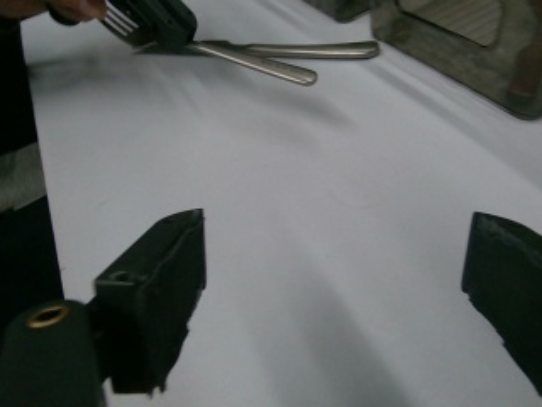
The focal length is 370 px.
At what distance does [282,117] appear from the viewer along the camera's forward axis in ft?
0.830

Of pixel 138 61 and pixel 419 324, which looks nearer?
pixel 419 324

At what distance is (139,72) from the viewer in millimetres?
337

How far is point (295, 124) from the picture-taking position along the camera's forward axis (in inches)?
9.66

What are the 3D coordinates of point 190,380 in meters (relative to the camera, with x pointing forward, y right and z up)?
(0.158, -0.034, -0.075)

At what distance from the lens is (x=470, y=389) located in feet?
0.427

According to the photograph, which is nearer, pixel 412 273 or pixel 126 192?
pixel 412 273

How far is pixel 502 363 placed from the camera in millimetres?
132

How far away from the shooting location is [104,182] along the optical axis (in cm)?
25.4

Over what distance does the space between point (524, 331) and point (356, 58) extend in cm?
24.6

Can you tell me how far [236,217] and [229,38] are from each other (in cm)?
20.9

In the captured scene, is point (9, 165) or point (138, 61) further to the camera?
point (9, 165)

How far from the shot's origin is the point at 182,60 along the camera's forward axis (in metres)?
0.334

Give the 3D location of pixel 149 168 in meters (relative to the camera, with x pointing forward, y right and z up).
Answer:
(0.252, -0.080, 0.023)

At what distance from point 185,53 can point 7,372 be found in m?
0.326

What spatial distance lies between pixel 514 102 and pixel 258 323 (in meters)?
0.187

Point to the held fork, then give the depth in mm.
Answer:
[261,66], 243 mm

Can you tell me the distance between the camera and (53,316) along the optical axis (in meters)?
0.064
